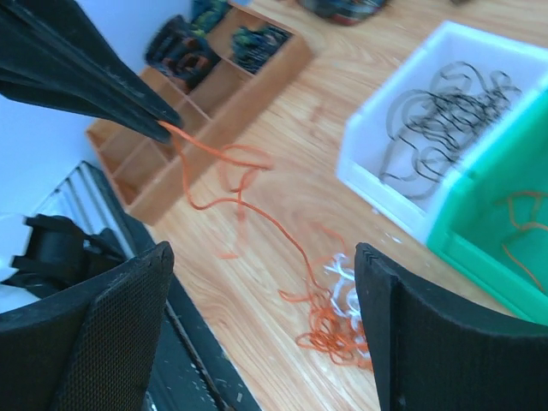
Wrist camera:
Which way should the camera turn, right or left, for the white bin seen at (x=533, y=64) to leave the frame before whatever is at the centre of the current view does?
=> Left.
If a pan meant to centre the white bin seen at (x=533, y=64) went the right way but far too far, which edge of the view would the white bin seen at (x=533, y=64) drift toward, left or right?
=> Left.
